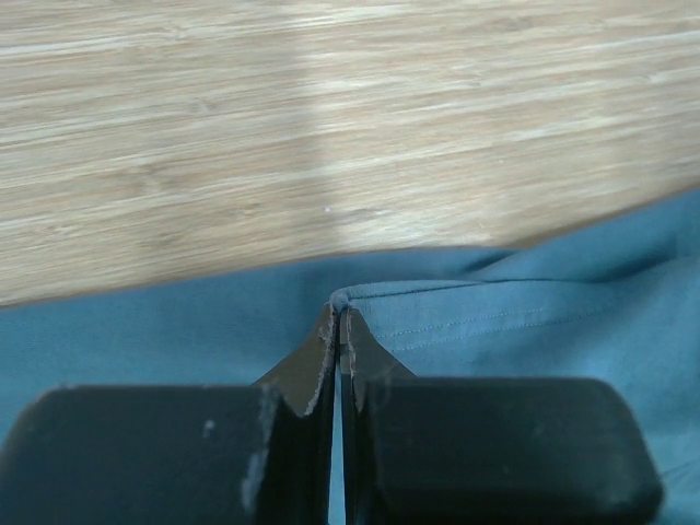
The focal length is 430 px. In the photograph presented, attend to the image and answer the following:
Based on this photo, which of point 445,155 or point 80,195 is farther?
point 445,155

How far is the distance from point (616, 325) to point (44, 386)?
254 mm

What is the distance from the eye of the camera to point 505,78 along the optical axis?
19.9 cm

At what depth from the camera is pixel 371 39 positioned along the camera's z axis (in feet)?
0.61

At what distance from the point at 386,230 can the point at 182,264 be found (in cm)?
8.8

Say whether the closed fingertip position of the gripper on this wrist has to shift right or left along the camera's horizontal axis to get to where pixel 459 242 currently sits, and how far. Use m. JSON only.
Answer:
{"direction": "right", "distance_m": 0.054}

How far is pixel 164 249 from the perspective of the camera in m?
0.17

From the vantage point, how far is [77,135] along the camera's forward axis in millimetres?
165

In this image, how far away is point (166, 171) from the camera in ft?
0.56

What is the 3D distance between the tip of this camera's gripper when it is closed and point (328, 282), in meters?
0.04

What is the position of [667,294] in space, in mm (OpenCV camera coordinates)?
(160, 15, 214)

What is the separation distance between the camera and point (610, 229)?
21.2 cm

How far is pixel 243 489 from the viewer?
0.03 metres

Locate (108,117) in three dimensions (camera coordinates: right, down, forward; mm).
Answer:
(-95, -58, 166)

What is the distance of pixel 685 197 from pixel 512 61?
11.7 centimetres

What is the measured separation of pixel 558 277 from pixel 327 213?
0.381ft

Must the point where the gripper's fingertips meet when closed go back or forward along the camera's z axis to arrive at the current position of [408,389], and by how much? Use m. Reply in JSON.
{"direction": "back", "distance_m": 0.113}

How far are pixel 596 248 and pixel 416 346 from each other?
0.10 meters

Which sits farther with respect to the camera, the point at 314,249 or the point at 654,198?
the point at 654,198

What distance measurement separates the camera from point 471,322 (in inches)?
7.78

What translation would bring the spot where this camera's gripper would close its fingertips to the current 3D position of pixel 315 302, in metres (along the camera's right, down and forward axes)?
(-0.012, -0.002, 0.037)

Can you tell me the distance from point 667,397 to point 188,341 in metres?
0.24

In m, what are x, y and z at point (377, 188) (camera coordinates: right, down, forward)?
(0.012, -0.034, 0.191)

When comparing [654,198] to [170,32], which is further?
[654,198]

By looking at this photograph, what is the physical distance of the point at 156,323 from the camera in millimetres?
174
